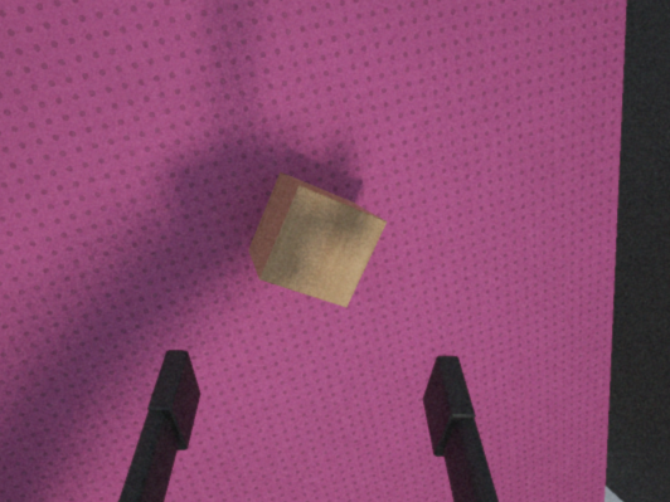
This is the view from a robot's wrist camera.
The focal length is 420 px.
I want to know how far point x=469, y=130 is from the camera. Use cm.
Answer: Its depth is about 30.2 centimetres.
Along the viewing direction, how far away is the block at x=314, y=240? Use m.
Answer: That's 0.232 metres.
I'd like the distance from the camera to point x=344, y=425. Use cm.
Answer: Looks like 34.9 centimetres.
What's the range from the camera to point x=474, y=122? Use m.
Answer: The camera is 0.302 metres from point x=474, y=122.
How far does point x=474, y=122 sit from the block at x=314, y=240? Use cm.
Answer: Roughly 15.3 centimetres in a straight line.
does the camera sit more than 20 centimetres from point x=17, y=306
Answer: Yes
